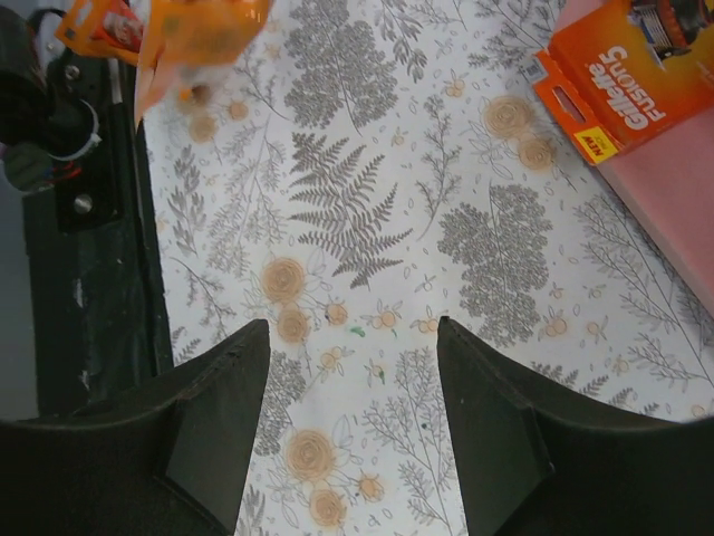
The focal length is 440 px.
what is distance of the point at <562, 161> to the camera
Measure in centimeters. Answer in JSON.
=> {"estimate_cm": 35.6}
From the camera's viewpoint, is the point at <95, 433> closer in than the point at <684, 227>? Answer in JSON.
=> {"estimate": true}
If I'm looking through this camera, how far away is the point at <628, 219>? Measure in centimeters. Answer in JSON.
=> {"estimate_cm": 33.9}
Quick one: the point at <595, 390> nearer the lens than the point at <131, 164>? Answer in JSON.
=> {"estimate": true}
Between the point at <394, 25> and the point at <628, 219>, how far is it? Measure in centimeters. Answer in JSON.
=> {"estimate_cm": 26.8}
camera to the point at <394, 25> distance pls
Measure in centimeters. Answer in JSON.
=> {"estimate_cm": 40.6}
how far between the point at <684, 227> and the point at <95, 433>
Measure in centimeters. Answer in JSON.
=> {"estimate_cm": 36.6}
